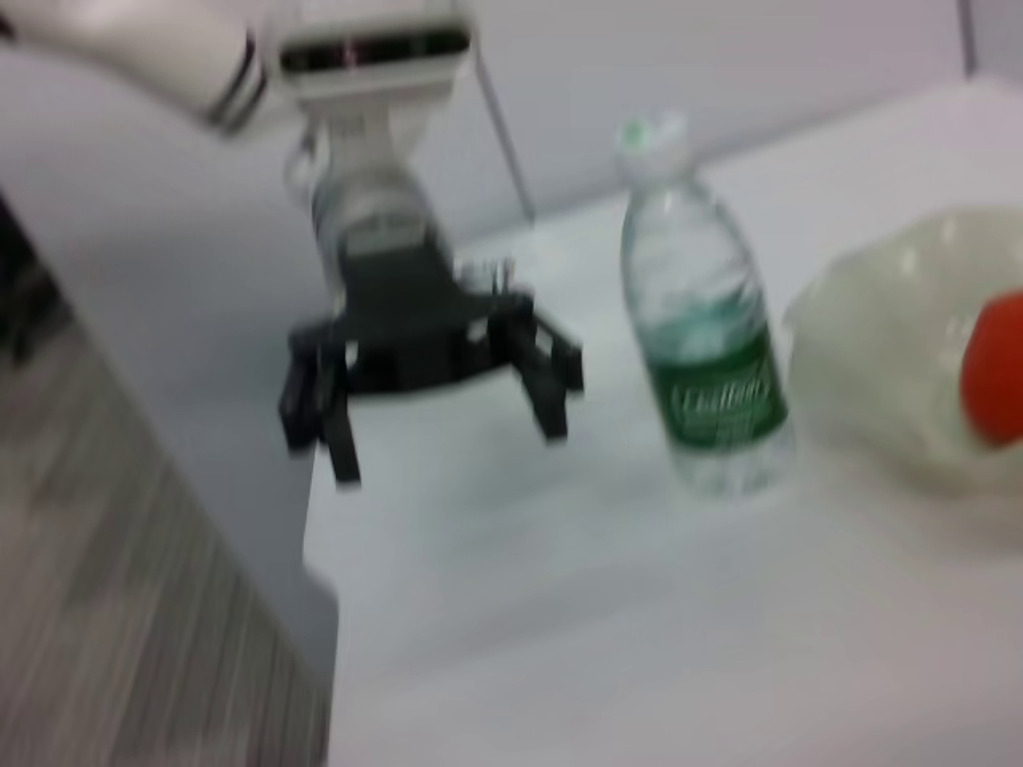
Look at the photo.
(1) Farther one, the bottle located at (702, 344) or the plate located at (894, 360)?
A. the plate
B. the bottle
Solution: A
(2) Before the grasp: does the bottle located at (702, 344) fit within a 10 cm grip aperture?
A. Yes
B. No
Solution: A
